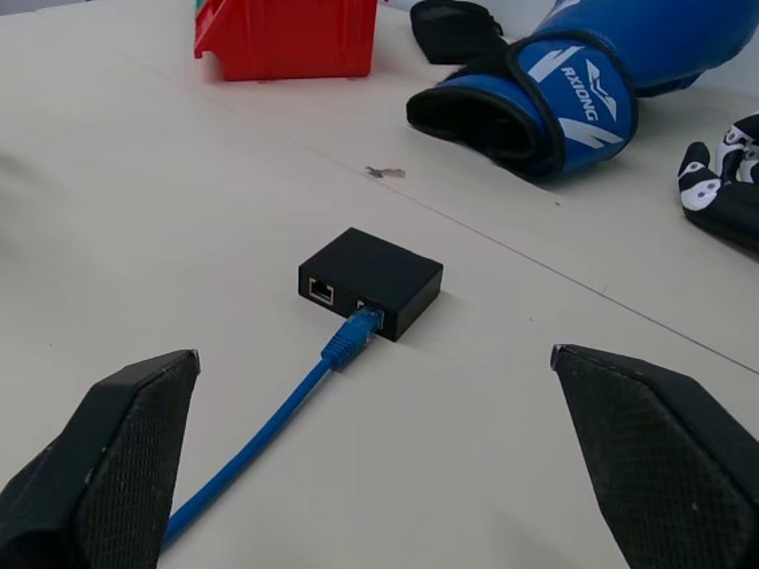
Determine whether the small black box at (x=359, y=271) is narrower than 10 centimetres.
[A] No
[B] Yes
[B]
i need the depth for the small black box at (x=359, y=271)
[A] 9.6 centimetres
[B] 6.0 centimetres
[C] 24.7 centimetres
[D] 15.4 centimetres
[C]
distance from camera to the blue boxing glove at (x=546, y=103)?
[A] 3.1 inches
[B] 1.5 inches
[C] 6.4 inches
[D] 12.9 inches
[D]
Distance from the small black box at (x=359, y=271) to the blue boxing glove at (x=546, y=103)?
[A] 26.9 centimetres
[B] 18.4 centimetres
[B]
